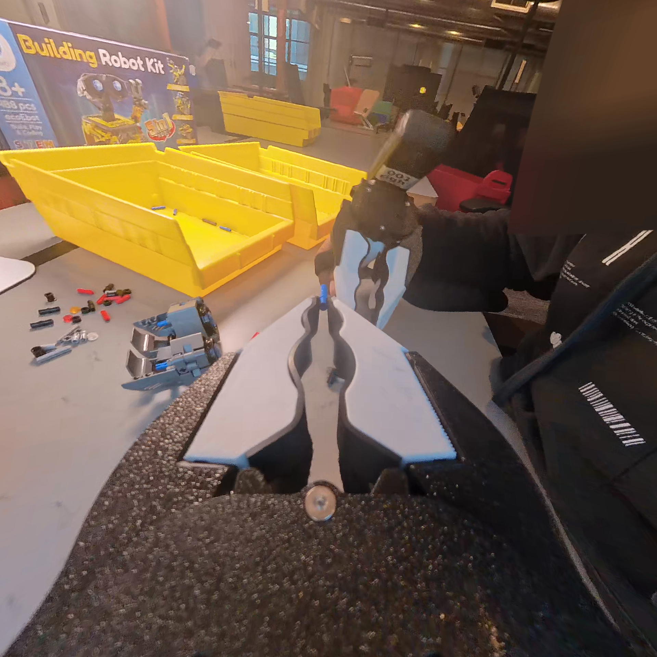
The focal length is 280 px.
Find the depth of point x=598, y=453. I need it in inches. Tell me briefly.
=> The estimated depth of point x=598, y=453 from the camera is 7.1 inches.
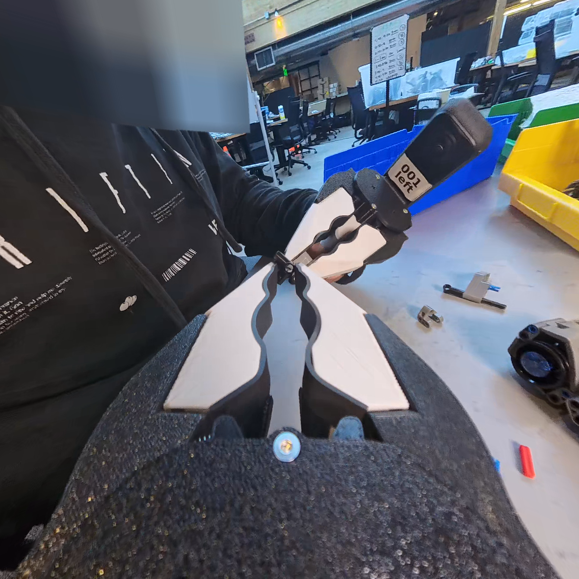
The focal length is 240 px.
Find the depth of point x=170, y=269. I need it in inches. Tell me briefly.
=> The estimated depth of point x=170, y=269 from the camera is 9.6 inches.
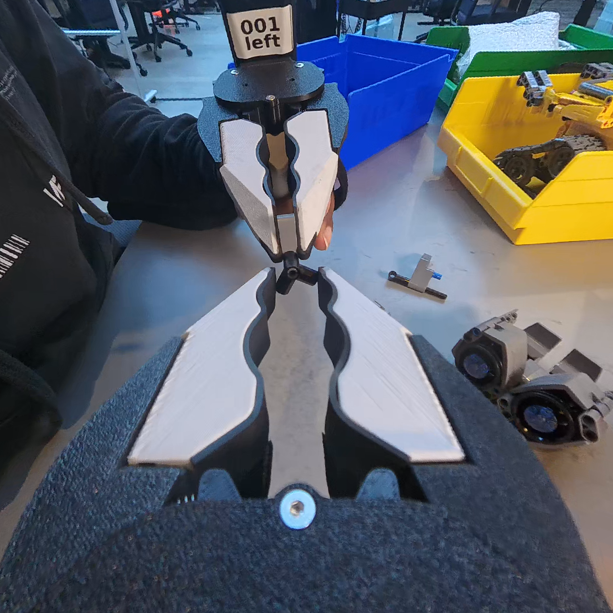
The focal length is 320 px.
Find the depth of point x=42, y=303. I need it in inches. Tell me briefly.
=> The estimated depth of point x=42, y=303 from the camera is 8.2 inches.
